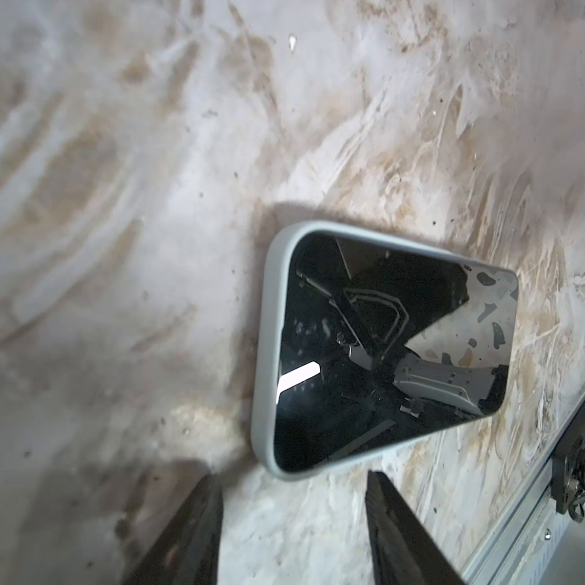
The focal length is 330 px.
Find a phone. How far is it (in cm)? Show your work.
Pixel: (386, 327)
Edges: (376, 452), (395, 237)
Span in pixels = √((395 - 376)² + (452 - 237)²) = 216 px
Physical span ≈ 7.4 cm
Distance from the camera = focal length · physical span / span in pixels = 330 · 7.4 / 216 = 11.3 cm
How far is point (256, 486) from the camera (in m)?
0.11
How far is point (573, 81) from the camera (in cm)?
23.7
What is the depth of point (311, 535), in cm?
12.4
